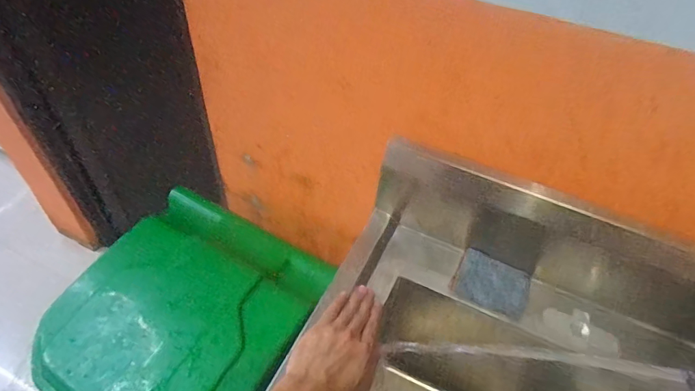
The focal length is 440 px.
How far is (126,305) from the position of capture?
0.694 meters

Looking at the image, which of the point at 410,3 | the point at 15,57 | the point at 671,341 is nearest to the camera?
the point at 410,3

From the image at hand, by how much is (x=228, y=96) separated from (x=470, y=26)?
425 millimetres

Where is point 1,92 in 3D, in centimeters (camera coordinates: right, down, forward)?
(-92.1, -27.4, 116.5)

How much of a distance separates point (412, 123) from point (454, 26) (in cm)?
14.1

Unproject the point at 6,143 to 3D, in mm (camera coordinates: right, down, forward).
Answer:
(-1028, -158, 1322)

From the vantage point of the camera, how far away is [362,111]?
2.080ft

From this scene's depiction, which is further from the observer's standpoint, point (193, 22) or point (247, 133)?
point (247, 133)

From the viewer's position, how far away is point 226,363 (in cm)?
62.5

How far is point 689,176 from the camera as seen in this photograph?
18.79 inches

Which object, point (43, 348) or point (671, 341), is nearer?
point (671, 341)

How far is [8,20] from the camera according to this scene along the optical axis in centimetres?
105.8

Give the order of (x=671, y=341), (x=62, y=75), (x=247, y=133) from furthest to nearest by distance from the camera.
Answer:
1. (x=62, y=75)
2. (x=247, y=133)
3. (x=671, y=341)

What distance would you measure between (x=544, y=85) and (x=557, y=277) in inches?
11.45

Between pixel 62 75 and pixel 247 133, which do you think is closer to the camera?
pixel 247 133

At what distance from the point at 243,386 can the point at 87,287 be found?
0.303 m

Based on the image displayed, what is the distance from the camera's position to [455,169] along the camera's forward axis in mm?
617

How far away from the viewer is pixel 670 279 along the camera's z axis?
0.573 meters

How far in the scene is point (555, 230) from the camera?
0.623 metres

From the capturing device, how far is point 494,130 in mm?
559

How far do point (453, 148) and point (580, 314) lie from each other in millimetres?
297

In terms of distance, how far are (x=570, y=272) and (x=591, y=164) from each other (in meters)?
0.181

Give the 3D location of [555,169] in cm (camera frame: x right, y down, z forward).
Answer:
(26.3, -3.3, 55.5)
